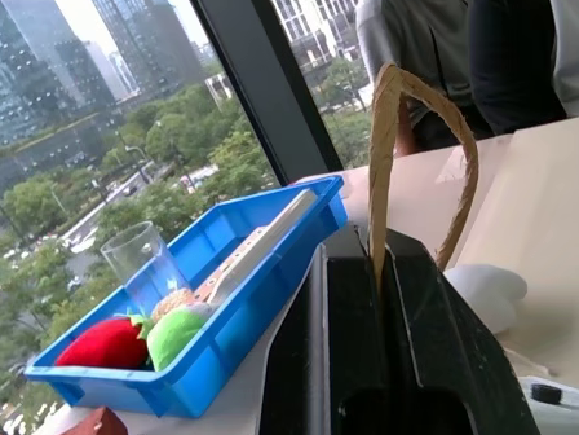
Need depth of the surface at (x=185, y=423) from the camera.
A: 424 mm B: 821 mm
A
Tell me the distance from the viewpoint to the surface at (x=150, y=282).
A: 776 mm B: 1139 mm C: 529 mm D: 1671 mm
C
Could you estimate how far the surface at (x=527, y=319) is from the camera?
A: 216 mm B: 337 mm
B
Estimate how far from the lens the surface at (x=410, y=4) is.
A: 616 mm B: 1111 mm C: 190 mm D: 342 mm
B
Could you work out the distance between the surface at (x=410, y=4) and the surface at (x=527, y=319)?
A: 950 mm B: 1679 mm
A
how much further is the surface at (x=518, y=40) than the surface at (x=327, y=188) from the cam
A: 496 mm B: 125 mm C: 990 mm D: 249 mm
D
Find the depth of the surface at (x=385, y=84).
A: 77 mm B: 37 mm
A
